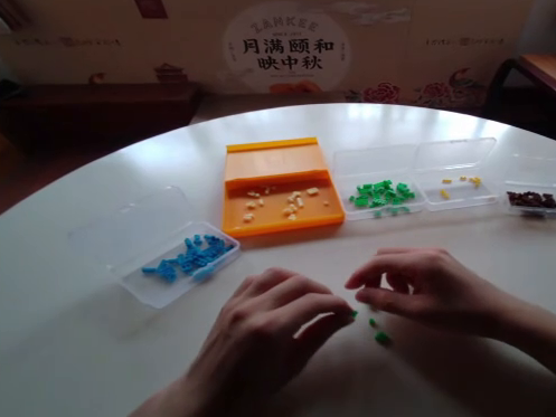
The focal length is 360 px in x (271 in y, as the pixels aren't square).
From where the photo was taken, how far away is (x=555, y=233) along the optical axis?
339 millimetres

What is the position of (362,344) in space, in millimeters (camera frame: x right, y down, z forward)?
(68, 143, 295)

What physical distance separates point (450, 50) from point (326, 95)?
0.699 meters

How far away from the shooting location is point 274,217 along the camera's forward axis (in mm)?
414

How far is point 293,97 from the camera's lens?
72.67 inches

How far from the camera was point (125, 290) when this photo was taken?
1.210 feet

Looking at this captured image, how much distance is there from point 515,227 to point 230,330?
0.313 m

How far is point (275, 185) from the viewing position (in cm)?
44.9

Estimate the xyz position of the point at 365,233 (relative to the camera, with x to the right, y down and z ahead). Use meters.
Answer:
(0.095, 0.037, 0.386)

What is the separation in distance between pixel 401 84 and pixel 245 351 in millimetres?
1917

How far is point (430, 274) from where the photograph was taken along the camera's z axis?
0.810 ft

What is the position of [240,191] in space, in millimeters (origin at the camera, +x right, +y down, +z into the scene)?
(-42, -28, 452)

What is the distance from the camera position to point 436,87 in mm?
1765

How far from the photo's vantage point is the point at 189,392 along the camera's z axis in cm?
25.2

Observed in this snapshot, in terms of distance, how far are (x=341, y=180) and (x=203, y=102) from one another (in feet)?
5.280

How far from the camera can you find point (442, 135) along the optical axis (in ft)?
7.884

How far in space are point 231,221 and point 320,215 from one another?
0.323 feet
